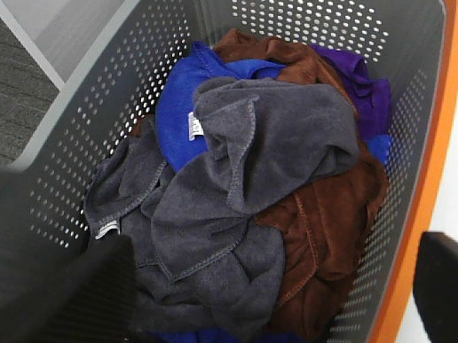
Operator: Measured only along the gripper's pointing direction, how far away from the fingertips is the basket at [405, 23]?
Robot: 12.5 inches
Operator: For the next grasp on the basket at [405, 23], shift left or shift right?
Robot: right
